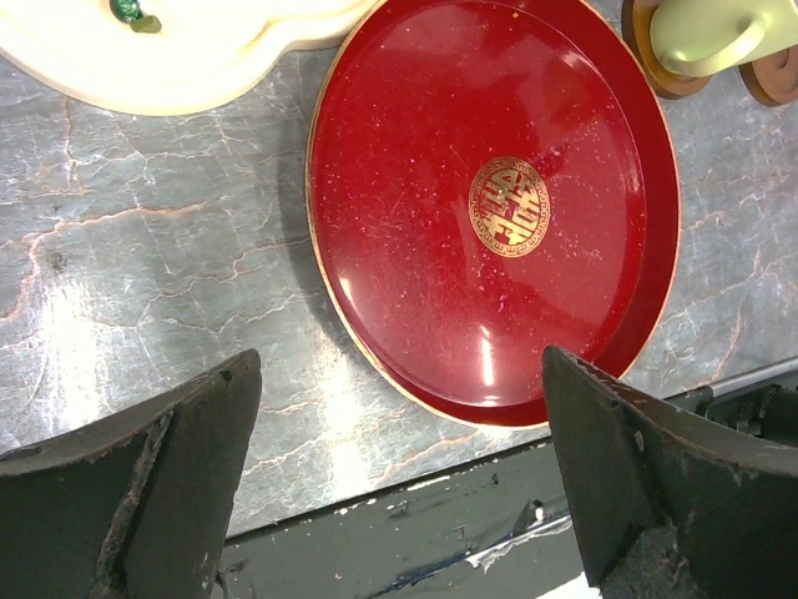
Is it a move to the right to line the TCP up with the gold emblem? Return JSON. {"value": true}
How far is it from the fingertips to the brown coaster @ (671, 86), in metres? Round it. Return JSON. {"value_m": 0.39}
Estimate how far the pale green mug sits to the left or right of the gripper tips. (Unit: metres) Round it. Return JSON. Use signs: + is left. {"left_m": -0.22}
